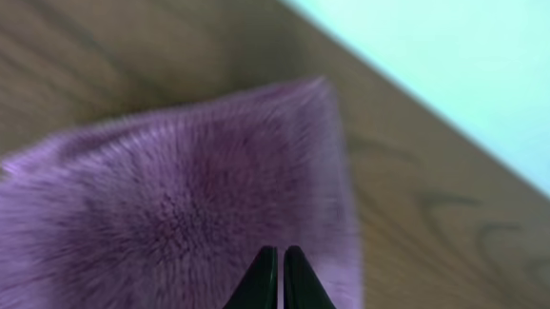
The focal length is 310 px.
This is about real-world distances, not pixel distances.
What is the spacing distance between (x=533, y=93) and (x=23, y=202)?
0.429 metres

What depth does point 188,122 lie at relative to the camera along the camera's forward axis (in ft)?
0.701

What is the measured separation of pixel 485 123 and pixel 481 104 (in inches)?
1.23

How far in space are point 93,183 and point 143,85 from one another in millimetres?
72

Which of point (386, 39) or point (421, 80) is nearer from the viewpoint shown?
point (386, 39)

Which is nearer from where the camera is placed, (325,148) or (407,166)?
(325,148)

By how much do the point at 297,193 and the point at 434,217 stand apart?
0.160 meters

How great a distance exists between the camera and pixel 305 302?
6.1 cm

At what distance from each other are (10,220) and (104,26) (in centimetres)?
12.9

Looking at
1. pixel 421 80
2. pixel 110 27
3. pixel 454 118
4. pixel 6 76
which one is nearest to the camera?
pixel 6 76

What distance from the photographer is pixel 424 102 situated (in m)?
0.334

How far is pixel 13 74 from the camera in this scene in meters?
0.178

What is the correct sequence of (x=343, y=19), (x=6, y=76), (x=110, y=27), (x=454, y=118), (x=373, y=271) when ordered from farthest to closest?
(x=454, y=118), (x=343, y=19), (x=373, y=271), (x=110, y=27), (x=6, y=76)

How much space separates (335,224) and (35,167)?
0.694 ft

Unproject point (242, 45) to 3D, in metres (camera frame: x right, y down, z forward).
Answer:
(-0.026, -0.087, 0.247)

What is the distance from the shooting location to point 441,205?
31.9cm

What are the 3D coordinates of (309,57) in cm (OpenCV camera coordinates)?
(3.1, -8.7, 27.5)

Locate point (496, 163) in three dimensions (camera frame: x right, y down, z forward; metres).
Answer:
(0.274, 0.011, 0.375)

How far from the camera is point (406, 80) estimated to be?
1.057 feet

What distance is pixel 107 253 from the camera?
0.177m

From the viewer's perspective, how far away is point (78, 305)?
0.545 feet

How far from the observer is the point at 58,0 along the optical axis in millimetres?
194

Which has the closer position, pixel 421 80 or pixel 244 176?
pixel 244 176
